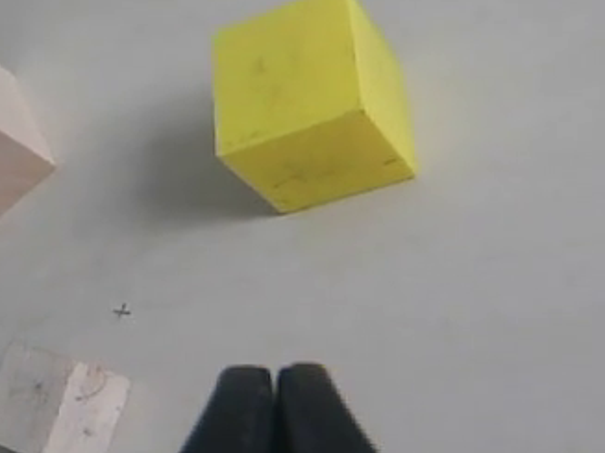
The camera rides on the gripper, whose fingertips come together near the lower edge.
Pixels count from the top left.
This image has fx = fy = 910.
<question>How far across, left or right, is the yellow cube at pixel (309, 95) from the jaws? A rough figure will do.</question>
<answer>That's 2 cm right.</answer>
